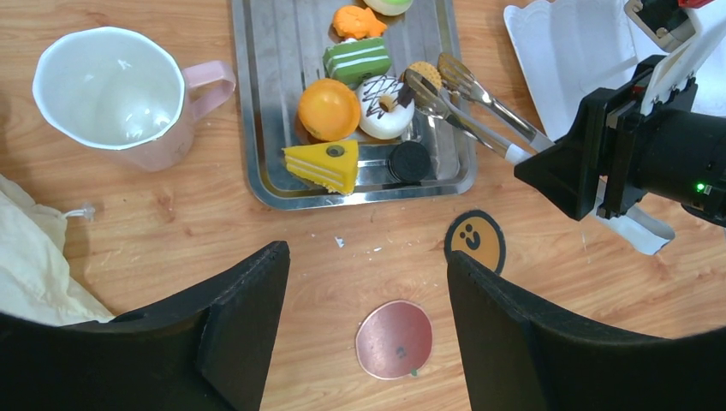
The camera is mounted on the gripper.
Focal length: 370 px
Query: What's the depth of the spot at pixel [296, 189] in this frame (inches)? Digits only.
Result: 14.8
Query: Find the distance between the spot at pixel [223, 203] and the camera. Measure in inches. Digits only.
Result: 13.9
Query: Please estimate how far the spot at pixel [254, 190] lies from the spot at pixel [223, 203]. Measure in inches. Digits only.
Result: 1.3
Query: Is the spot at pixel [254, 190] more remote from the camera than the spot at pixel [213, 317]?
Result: Yes.
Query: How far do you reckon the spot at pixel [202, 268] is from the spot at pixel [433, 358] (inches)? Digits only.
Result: 10.1
